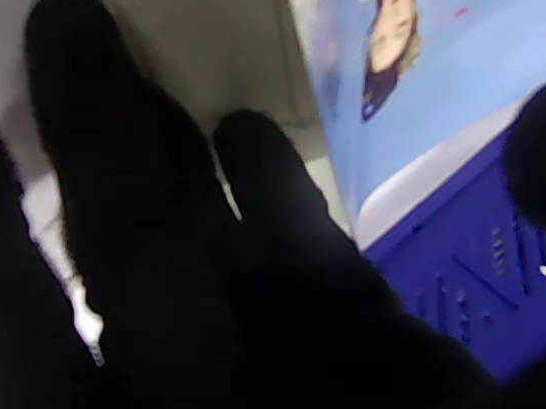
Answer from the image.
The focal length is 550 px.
distance camera point column 131, row 238
1) 0.044 m
2) 0.024 m
3) 0.080 m
4) 0.013 m
Answer: 3)
Which is farther away in this picture, point column 219, row 292 or point column 312, row 109?
1) point column 219, row 292
2) point column 312, row 109
Answer: 2)
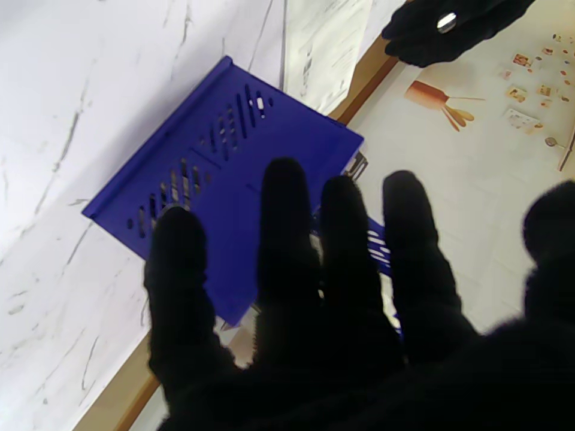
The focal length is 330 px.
distance camera point column 398, row 271
1) 0.069 m
2) 0.108 m
Answer: 2)
Which is farther away in this picture, point column 333, row 245 or point column 57, row 23?
1) point column 57, row 23
2) point column 333, row 245
Answer: 1)
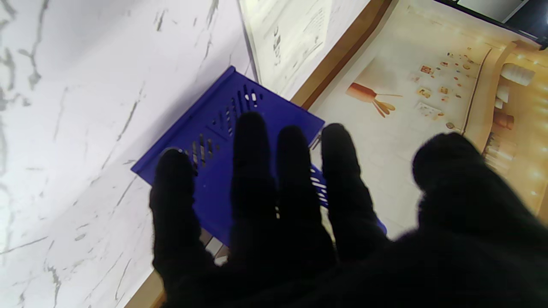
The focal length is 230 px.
distance camera point column 159, row 243
1) 0.141 m
2) 0.223 m
3) 0.354 m
4) 0.089 m
Answer: 4)
Which is farther away in this picture, point column 64, row 126 or point column 22, row 123?
1) point column 22, row 123
2) point column 64, row 126
Answer: 2)
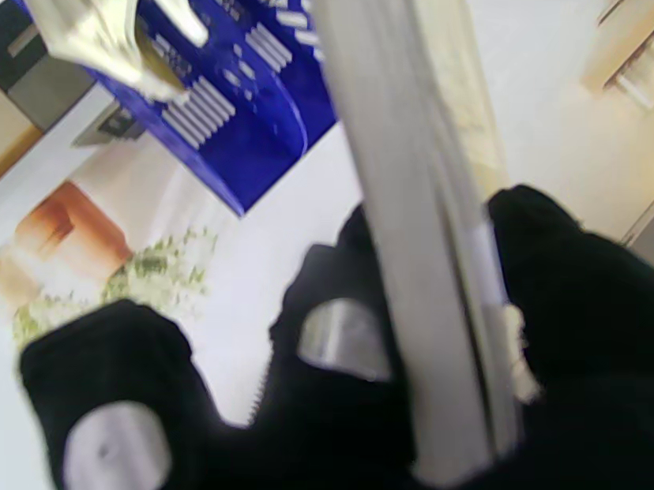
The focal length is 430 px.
distance camera point column 457, row 305
1) 0.351 m
2) 0.162 m
3) 0.074 m
Answer: 3)
Which is farther away in this picture, point column 64, row 70 or point column 572, row 339?
1) point column 64, row 70
2) point column 572, row 339
Answer: 1)
